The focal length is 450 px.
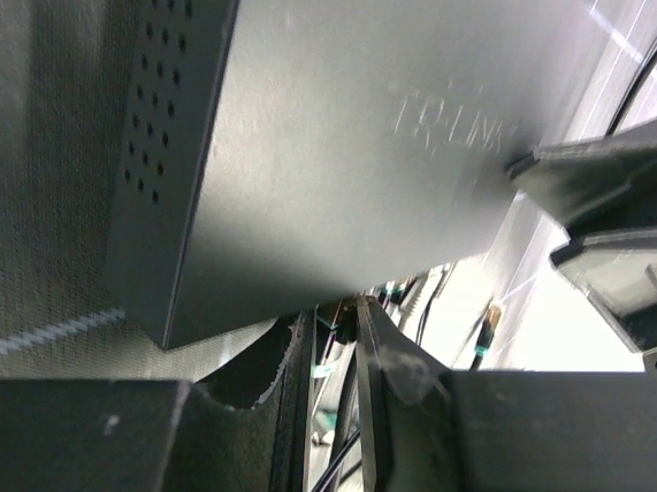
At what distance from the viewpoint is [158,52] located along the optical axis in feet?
0.23

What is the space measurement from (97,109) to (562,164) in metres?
0.15

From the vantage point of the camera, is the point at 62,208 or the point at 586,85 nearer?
the point at 62,208

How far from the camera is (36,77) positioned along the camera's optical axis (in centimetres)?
6.7

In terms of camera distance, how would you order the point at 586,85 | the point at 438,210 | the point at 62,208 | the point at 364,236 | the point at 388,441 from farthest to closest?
1. the point at 586,85
2. the point at 438,210
3. the point at 364,236
4. the point at 62,208
5. the point at 388,441

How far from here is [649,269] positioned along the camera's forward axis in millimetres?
150

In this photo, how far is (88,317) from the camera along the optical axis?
0.09m

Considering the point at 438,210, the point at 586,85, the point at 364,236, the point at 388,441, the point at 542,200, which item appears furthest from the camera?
the point at 586,85

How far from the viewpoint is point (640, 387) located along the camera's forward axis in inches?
1.29

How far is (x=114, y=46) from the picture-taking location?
0.07 meters

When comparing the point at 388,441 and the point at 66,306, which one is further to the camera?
the point at 66,306

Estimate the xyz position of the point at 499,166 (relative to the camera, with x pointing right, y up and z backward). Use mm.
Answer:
(62, 29, -161)

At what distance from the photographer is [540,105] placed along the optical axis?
16.1cm

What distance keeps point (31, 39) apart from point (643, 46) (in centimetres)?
43.1

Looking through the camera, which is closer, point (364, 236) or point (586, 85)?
point (364, 236)

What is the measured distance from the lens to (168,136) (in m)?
0.07

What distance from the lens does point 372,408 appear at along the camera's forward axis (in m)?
0.07

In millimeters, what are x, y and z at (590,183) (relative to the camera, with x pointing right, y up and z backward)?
(107, 26, -179)

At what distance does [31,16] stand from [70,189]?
27 millimetres

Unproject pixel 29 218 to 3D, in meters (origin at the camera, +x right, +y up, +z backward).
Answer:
(-0.050, 0.005, -0.076)

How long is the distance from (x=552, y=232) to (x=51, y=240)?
438mm

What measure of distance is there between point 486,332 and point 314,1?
339 mm
